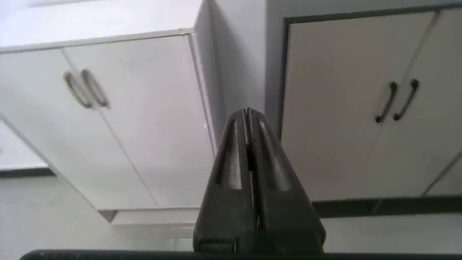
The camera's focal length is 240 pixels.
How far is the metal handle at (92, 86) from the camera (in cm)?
65.7
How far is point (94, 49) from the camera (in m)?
0.538
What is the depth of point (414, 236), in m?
0.987
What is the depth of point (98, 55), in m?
0.549
